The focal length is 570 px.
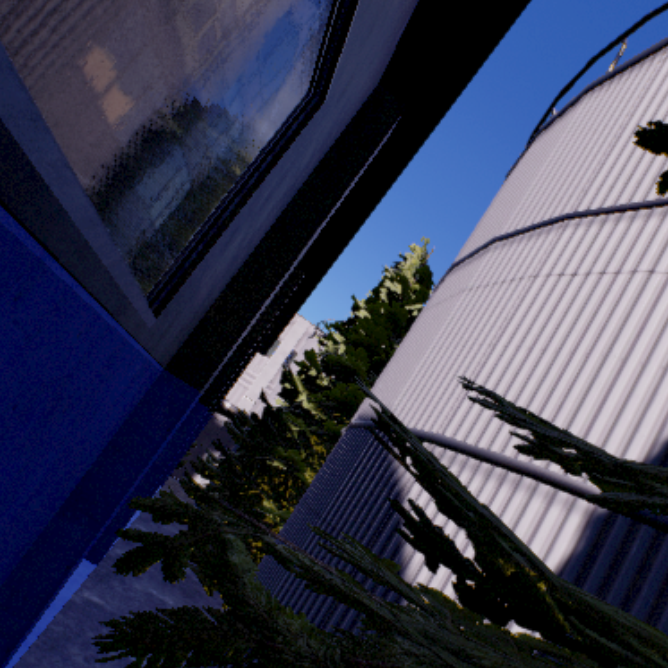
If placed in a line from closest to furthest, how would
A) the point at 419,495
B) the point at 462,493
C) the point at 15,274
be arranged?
the point at 462,493, the point at 15,274, the point at 419,495

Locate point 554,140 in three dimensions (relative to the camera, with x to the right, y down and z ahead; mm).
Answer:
(3418, -2943, 8688)

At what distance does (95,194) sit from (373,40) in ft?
13.3

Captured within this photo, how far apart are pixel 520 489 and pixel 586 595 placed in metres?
3.74

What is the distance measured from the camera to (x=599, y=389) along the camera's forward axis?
464cm

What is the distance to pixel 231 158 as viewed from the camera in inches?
180

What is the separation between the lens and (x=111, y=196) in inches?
119

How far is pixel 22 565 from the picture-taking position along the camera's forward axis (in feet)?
22.6

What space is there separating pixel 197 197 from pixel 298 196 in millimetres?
3841

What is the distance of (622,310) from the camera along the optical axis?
498 centimetres

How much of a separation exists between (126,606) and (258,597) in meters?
15.5

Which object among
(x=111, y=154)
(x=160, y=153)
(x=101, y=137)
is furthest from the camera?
(x=160, y=153)

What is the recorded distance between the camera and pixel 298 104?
540 centimetres

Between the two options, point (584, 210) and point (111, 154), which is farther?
point (584, 210)

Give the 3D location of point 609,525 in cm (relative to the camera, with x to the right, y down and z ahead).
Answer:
(206, 143, 388)

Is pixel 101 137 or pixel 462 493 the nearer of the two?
pixel 462 493

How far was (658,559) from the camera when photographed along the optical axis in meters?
3.51

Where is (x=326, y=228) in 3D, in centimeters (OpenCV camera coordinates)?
(-4, -246, 1427)

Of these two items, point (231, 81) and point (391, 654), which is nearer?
point (391, 654)

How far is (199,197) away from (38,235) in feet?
7.46

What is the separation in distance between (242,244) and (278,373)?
39.0 meters

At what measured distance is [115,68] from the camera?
2327mm

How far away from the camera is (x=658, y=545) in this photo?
357 cm
